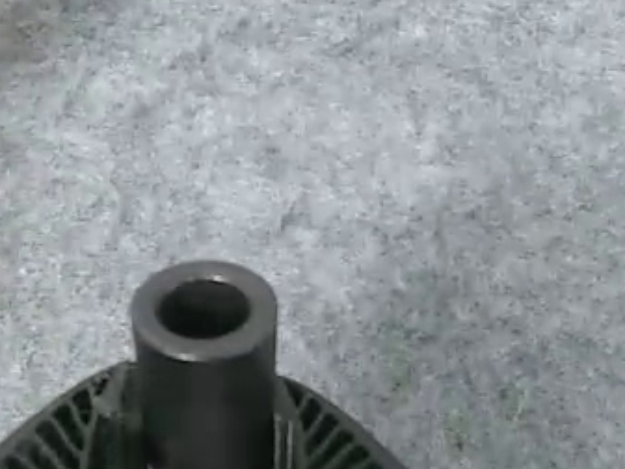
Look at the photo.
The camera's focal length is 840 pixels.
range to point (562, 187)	26.7 cm
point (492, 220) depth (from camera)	26.1 cm
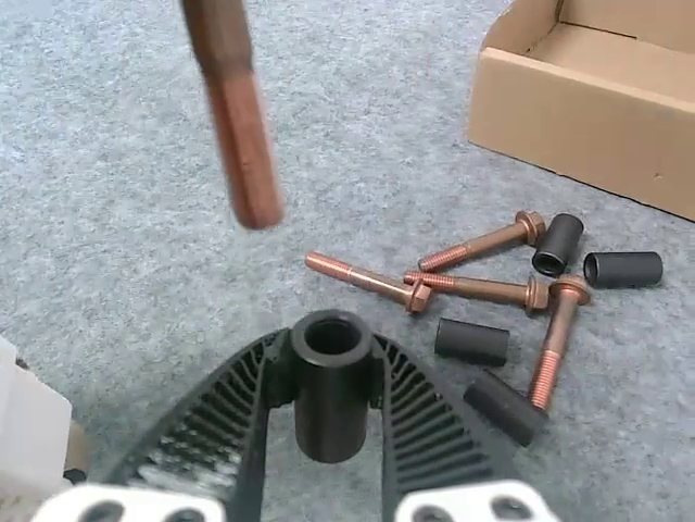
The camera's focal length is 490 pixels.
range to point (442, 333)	23.8 cm
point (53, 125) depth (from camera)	36.8 cm
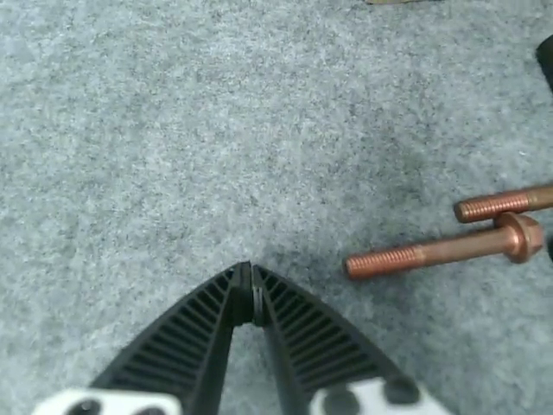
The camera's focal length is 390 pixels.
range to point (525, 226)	14.8 cm
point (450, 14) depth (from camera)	20.2 cm
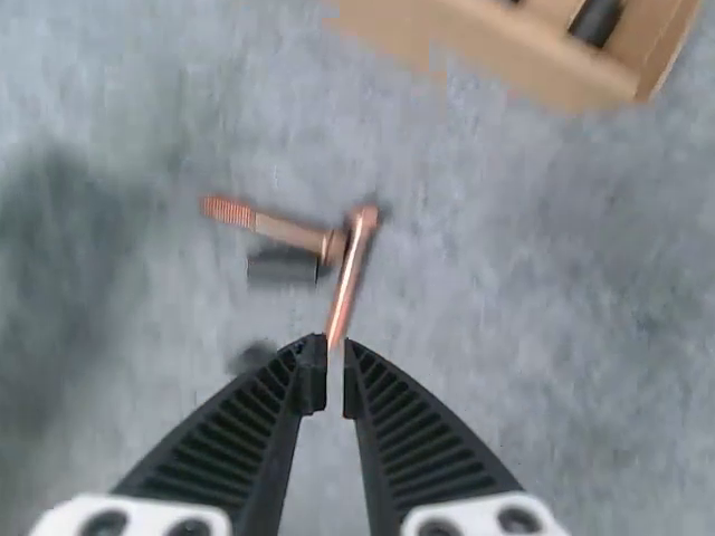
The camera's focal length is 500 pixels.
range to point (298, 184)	25.5 cm
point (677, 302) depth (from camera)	27.3 cm
